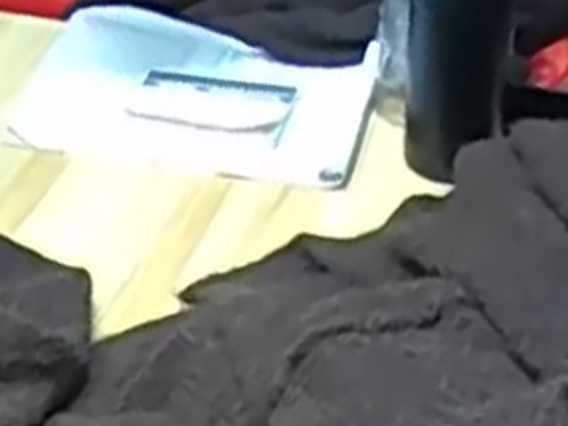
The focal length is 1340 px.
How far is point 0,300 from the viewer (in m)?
0.868

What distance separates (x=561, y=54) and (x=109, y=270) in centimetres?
53.3

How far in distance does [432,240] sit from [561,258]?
0.088 metres

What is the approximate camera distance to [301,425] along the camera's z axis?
2.418 feet

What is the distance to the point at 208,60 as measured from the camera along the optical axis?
3.939 ft

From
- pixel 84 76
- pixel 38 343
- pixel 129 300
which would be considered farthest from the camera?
pixel 84 76

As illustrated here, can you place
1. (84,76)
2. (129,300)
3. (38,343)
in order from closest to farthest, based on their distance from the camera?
1. (38,343)
2. (129,300)
3. (84,76)

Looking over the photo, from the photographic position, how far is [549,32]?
1.303 meters

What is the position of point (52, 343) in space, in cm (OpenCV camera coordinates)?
(-14.5, 8.2, 86.2)

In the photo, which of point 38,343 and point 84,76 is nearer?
point 38,343

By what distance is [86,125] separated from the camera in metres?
1.124

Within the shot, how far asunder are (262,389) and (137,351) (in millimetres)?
153

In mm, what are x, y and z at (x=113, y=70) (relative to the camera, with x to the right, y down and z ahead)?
(-147, -124, 1183)

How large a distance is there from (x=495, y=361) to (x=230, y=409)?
16.7 cm

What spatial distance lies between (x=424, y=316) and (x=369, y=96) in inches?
16.97

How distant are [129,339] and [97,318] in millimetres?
39

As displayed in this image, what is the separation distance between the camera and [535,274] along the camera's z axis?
79.3 centimetres

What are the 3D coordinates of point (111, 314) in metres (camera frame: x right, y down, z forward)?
(-0.120, 0.071, 0.960)

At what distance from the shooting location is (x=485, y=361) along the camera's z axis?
74.1 cm

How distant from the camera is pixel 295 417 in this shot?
0.745 metres

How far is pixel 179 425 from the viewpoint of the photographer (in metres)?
0.812

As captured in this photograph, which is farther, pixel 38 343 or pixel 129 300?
pixel 129 300
